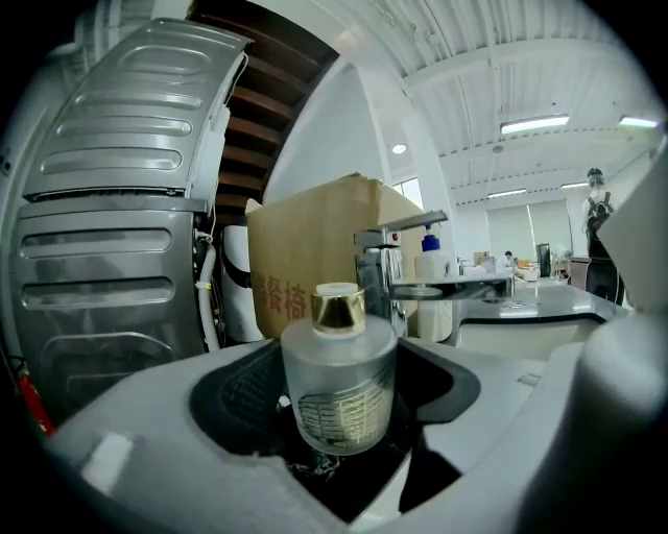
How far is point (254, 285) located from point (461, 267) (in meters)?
1.246

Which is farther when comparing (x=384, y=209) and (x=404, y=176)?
(x=404, y=176)

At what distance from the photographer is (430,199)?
1.312 metres

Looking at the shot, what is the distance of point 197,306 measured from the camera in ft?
0.849

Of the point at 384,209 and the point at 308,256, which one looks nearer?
the point at 384,209

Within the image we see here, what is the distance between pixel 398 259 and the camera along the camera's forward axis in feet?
0.543

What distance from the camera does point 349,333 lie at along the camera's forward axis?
0.071m

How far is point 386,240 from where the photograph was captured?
156 mm

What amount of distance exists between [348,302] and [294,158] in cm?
172.3

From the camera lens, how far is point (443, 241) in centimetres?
127.0

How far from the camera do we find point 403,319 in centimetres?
16.6

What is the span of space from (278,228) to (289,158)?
1.524 meters

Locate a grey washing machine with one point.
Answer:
[105,208]

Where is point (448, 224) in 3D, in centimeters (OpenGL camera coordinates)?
(101.2, 36.3, -122.6)

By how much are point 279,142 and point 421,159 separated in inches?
56.29

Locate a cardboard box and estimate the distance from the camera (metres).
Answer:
(312, 250), 0.282 metres

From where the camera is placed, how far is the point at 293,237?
0.313 m

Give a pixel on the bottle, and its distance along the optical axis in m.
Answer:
(339,386), 0.057 m

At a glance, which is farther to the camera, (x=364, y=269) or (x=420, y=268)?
(x=420, y=268)

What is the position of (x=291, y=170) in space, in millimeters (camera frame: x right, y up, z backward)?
(-437, 932, -1389)
